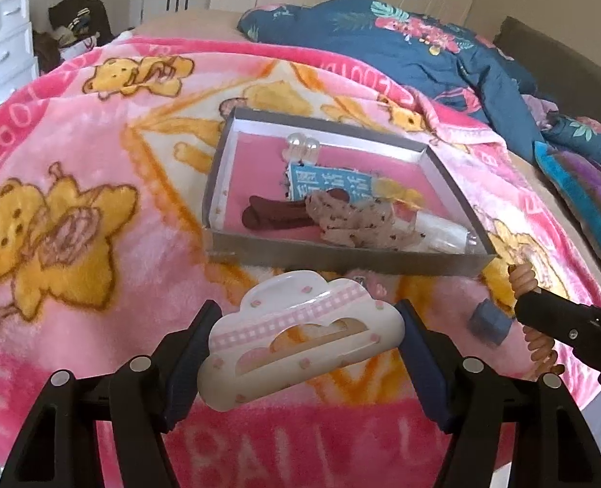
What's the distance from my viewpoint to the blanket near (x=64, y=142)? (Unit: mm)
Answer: Close to 288 millimetres.
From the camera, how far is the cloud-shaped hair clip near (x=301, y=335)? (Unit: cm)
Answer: Close to 9.9 centimetres.
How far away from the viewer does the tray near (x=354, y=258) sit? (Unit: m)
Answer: Roughly 0.251 metres.
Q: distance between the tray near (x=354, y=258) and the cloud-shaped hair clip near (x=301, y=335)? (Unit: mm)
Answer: I get 161 millimetres.
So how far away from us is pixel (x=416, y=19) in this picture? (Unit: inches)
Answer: 23.0 inches, roughly.
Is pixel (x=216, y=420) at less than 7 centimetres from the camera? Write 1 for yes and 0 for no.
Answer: 0
